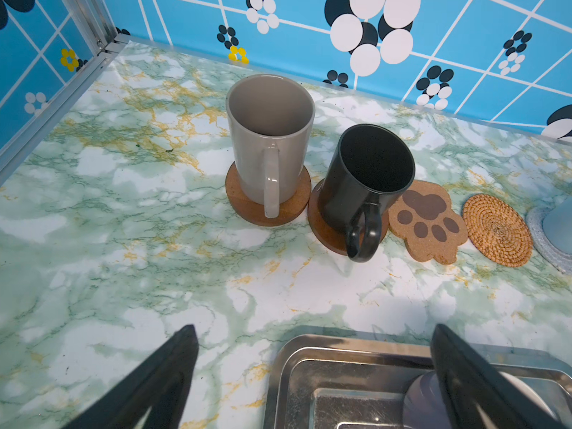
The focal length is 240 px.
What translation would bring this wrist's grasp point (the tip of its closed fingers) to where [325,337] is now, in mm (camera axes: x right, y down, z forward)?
(31, 70, 149)

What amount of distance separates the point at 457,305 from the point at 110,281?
38.4 centimetres

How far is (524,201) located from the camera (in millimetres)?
352

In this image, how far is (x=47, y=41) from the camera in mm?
395

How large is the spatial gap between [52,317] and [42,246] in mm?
72

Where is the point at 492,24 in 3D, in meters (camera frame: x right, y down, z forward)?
(0.333, -0.288, 0.334)

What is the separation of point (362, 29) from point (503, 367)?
483 mm

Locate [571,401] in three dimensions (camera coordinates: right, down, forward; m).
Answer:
(0.311, 0.192, 0.239)

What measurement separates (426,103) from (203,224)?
482 millimetres

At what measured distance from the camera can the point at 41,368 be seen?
0.235 meters

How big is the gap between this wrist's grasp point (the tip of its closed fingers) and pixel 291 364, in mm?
167

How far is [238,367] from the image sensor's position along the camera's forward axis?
24.0cm

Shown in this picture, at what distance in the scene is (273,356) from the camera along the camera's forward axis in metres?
0.245

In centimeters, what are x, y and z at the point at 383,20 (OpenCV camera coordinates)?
(16.2, -30.1, 36.3)

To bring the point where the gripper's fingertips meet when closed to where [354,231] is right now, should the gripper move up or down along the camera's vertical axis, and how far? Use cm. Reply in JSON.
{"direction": "up", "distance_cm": 2.7}

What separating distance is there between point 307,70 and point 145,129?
0.301 meters

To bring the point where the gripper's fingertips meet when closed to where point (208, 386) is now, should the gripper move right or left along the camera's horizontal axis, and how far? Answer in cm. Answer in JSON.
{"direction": "left", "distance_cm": 7.7}

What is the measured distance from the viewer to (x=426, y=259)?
29.4 centimetres

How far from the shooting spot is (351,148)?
0.259 meters

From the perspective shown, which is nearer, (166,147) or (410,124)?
(166,147)

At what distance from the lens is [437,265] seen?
0.972 feet

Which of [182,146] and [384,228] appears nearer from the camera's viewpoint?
[384,228]

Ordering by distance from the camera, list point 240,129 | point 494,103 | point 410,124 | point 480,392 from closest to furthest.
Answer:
1. point 480,392
2. point 240,129
3. point 410,124
4. point 494,103

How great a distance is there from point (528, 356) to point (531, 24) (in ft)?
1.495

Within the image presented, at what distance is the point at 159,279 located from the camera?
26.9cm

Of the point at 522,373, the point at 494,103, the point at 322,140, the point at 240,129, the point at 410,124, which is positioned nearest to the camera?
the point at 240,129

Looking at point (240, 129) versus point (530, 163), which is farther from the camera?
point (530, 163)
